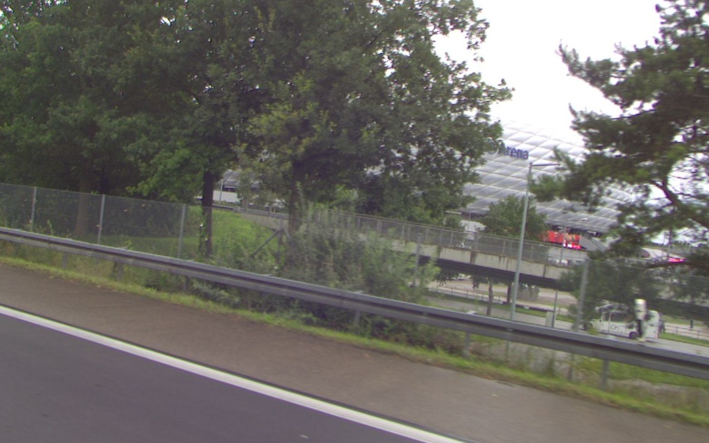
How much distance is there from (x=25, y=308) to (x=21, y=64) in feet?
43.9

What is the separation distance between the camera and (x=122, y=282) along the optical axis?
13264mm

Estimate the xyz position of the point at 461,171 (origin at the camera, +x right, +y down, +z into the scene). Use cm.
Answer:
(249, -114, 1472)

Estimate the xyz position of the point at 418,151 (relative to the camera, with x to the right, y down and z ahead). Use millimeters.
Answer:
(1664, -1765, 16330)

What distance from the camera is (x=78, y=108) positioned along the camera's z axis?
17533 millimetres

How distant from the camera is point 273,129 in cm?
1372

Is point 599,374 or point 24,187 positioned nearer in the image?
point 599,374

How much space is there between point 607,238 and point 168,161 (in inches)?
423

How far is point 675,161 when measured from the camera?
11418mm

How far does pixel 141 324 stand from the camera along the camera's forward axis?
880cm

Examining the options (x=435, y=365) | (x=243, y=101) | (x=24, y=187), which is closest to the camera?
(x=435, y=365)

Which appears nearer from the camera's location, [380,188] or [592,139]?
[592,139]

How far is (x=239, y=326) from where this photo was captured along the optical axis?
10.0 metres

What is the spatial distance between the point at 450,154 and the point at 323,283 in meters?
5.23

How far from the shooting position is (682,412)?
7.96 m

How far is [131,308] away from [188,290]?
7.86ft

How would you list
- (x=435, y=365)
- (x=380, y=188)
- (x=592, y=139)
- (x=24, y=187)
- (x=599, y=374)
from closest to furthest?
(x=435, y=365), (x=599, y=374), (x=592, y=139), (x=380, y=188), (x=24, y=187)

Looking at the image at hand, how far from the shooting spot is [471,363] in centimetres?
900

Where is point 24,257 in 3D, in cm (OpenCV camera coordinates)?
(-875, 92, 1573)

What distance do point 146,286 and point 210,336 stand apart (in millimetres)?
5150

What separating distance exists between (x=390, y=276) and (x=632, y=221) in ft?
17.0

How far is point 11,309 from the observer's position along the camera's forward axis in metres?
8.40

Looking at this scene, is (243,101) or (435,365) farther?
(243,101)
